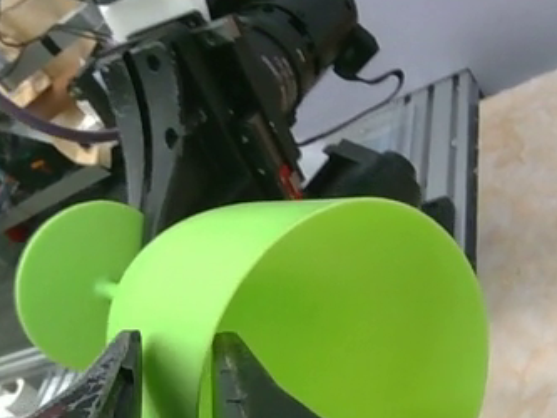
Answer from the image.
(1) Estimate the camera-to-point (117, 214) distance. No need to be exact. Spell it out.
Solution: twenty-eight centimetres
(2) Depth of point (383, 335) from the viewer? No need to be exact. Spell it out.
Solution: eighteen centimetres
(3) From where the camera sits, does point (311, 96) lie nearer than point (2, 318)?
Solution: yes
